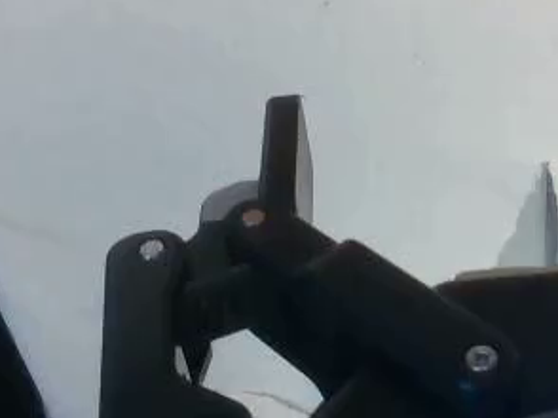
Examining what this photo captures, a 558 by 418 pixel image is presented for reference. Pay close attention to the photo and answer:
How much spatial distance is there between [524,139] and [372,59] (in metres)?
0.106

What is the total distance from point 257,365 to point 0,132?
0.260 meters

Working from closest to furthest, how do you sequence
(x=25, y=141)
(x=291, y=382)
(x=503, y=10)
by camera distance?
(x=503, y=10) < (x=25, y=141) < (x=291, y=382)

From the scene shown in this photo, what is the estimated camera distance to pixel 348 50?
639 millimetres

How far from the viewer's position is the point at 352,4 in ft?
2.028

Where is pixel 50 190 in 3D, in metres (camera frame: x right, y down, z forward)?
(-0.141, -0.011, 0.732)

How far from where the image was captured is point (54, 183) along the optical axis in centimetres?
72.8

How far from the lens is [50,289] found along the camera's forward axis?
800 mm

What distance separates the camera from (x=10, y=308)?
2.682ft

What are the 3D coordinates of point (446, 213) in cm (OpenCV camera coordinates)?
(10.6, 0.3, 72.0)

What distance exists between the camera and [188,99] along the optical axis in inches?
26.46

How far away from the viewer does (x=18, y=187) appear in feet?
2.404

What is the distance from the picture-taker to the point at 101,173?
71.8 cm

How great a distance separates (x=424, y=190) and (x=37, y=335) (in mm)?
308

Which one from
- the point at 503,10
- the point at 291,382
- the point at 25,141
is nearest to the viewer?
the point at 503,10

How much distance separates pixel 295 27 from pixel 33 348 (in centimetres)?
34.8

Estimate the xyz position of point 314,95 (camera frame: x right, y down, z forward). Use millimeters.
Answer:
(20, -65, 662)

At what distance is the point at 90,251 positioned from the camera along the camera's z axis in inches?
30.26

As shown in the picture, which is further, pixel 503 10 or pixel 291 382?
pixel 291 382

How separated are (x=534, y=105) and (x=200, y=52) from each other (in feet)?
0.628

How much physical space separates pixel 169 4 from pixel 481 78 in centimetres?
17.5

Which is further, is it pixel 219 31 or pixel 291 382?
pixel 291 382

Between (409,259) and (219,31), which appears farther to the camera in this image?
(409,259)
